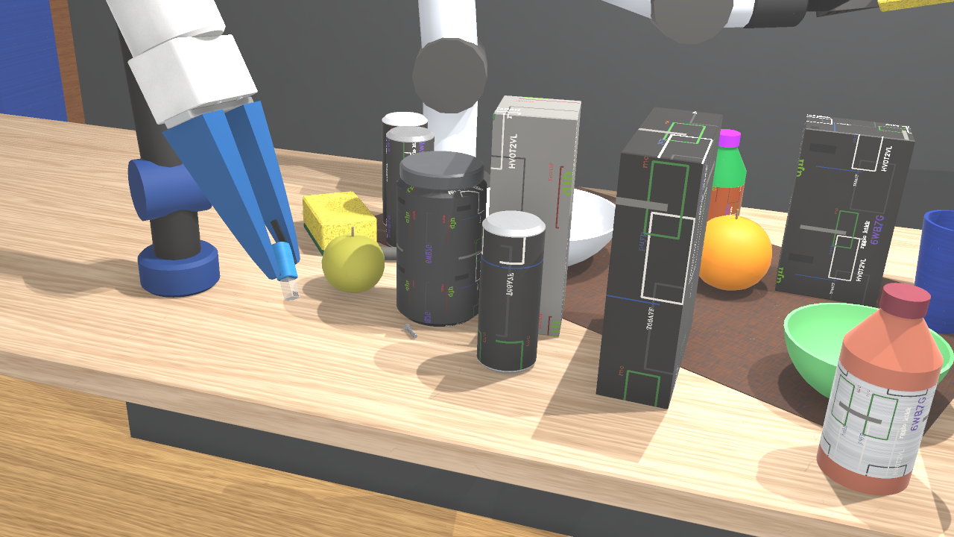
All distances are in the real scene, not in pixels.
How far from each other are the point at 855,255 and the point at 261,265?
604mm

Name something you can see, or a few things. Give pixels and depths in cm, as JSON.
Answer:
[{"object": "plug", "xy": [286, 271], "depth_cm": 65.2}]

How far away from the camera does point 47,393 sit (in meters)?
2.272

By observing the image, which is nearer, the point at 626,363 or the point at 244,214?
the point at 244,214

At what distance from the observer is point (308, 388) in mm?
744

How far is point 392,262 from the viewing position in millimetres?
986

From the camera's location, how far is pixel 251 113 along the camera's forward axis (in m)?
0.658

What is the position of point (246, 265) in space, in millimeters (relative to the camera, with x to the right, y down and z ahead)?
(-249, -4, 967)

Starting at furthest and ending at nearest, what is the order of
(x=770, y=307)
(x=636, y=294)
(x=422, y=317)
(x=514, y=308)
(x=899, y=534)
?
1. (x=770, y=307)
2. (x=422, y=317)
3. (x=514, y=308)
4. (x=636, y=294)
5. (x=899, y=534)

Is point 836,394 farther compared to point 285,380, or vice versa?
point 285,380

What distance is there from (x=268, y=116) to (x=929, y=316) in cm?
120.6

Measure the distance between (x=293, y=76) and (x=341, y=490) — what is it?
90.0cm

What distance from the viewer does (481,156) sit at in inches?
62.46

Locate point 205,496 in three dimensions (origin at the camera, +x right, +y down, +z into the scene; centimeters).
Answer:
(-58.5, 49.1, 192.6)

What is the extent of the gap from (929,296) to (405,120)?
0.599 metres

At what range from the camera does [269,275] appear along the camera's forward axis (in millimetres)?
638

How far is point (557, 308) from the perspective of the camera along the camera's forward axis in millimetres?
829

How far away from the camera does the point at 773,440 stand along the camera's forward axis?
0.698 m
